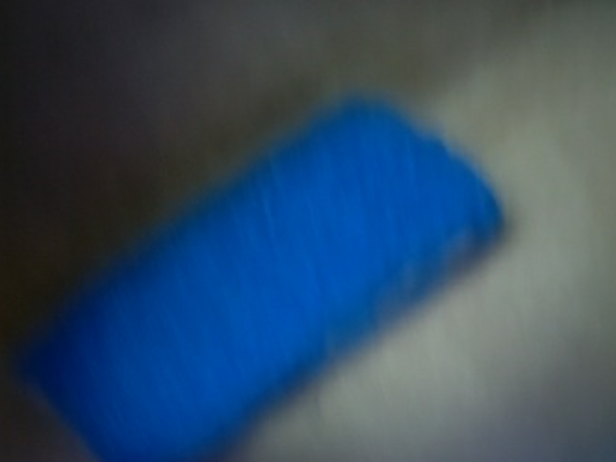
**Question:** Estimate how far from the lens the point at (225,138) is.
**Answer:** 0.104 m

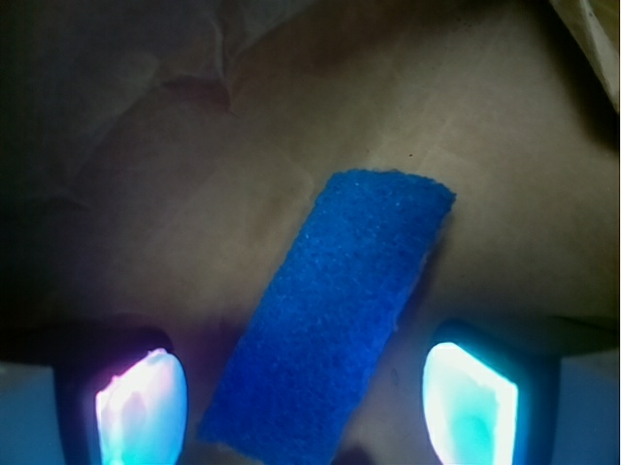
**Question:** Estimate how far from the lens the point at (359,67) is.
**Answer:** 0.087 m

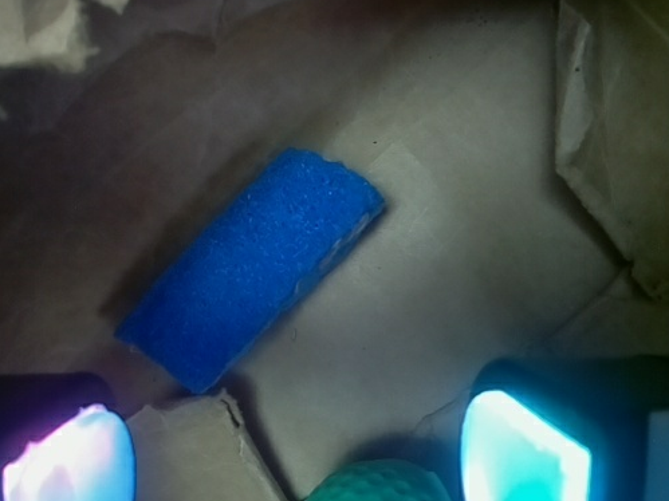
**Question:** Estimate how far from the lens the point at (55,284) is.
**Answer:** 0.106 m

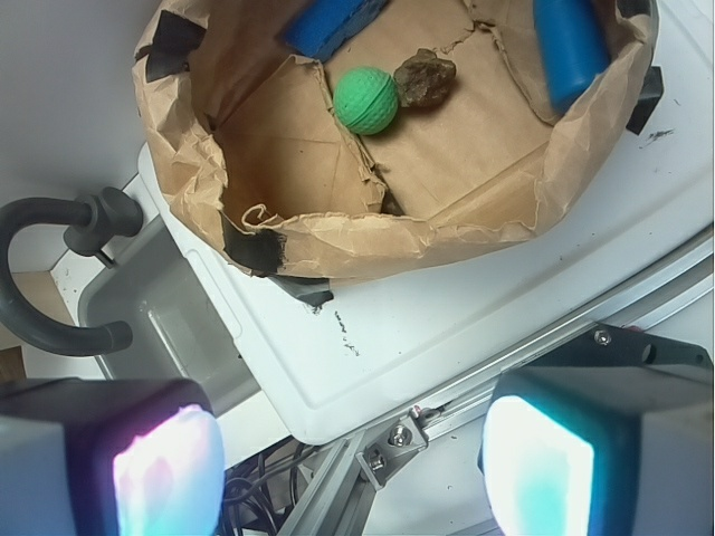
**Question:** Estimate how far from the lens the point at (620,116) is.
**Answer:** 0.116 m

